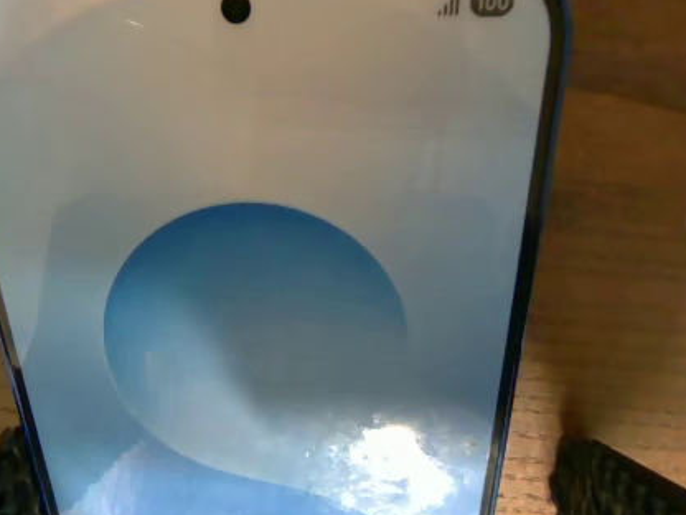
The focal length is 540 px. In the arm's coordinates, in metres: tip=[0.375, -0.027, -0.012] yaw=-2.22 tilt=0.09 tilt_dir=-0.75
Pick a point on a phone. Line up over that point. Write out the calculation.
Phone: pixel (253, 149)
Going straight down, the gripper lands at: (300, 469)
Offset right in the picture ≈ -0.006 m
Offset up in the picture ≈ 0.057 m
Picture right, in the arm's axes = (cos(yaw), sin(yaw)) = (cos(-2.22), sin(-2.22)) = (-0.605, -0.797)
Picture up, in the arm's axes = (-sin(yaw), cos(yaw)) = (0.797, -0.605)
Move = offset right × picture right + offset up × picture up = -0.006 × (-0.605, -0.797) + 0.057 × (0.797, -0.605) = (0.049, -0.030) m
Goal = tip + move = (0.375, -0.027) + (0.049, -0.030) = (0.424, -0.057) m
Length of the move = √(0.049² + (-0.030)²) = 0.057 m
Lined up before moving (within 0.02 m)? 0.057 ≥ 0.02, so no
